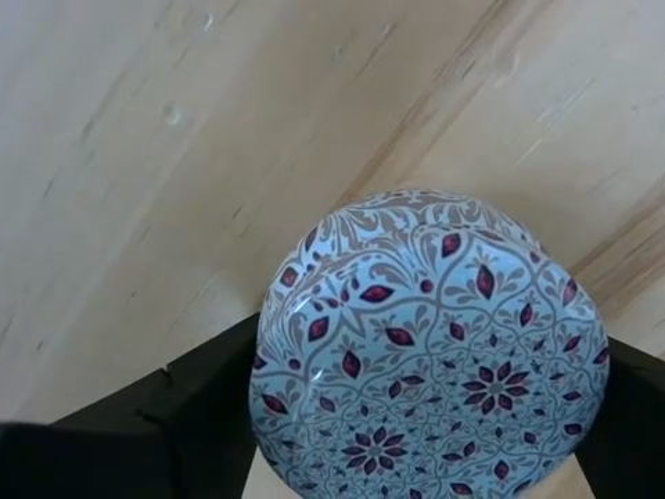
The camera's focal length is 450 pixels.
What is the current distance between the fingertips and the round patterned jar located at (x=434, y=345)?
The round patterned jar located at (x=434, y=345) is 4.1 centimeters away.
